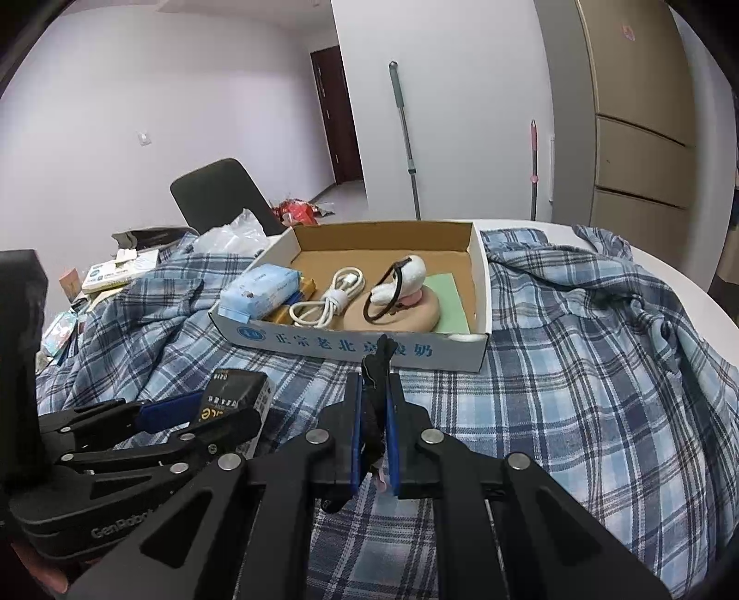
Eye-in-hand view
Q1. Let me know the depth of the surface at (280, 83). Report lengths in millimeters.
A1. I'd say 2334 mm.

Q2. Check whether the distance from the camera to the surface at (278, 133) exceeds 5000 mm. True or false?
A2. false

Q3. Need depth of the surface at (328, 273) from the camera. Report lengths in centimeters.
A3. The camera is 33.0 cm from the surface at (328, 273).

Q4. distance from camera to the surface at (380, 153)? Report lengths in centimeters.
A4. Looks like 120.9 cm.

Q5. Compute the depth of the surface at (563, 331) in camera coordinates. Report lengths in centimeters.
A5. The depth is 19.5 cm.

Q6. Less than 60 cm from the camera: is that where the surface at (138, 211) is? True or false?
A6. false

